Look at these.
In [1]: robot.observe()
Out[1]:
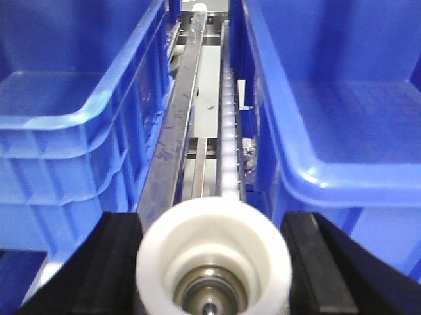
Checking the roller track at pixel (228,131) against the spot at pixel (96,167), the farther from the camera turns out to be the roller track at pixel (228,131).
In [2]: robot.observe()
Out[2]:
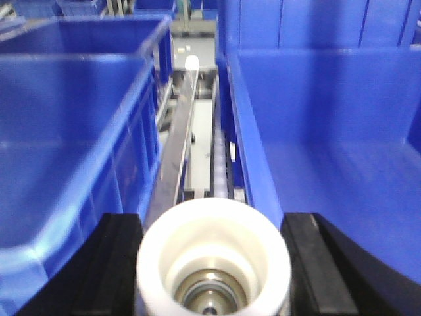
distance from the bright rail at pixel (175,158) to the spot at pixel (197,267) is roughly 45.1 cm
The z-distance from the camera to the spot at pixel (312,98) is 55.5 cm.
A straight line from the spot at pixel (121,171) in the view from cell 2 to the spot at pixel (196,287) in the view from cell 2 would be 26.4 cm long.
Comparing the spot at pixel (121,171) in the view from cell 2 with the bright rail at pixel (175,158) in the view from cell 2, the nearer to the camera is the spot at pixel (121,171) in the view from cell 2.
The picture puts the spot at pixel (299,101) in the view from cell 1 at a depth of 55.5 cm.
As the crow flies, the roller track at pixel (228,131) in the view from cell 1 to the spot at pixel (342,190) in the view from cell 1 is 35.3 cm.
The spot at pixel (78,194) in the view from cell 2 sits 23.6 cm from the camera.
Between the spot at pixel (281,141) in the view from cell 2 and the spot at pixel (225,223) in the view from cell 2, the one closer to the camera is the spot at pixel (225,223) in the view from cell 2.
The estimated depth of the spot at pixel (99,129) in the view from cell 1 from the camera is 25.3 cm.
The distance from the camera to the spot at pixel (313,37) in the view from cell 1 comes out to 56.7 cm.
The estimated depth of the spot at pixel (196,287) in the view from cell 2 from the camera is 10.1 cm.
